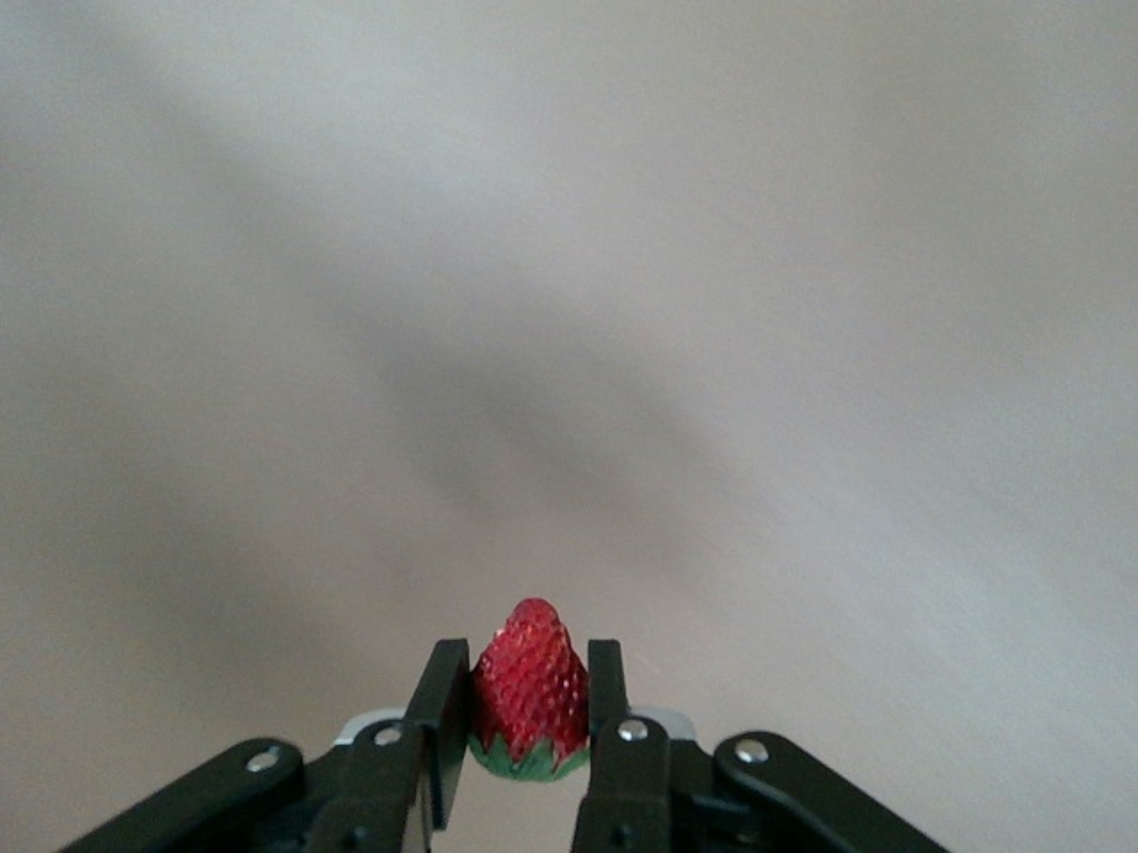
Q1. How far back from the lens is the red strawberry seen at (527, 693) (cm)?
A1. 13.9 cm

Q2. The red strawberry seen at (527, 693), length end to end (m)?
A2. 0.038 m

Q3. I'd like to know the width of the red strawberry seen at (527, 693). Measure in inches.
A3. 0.9 in

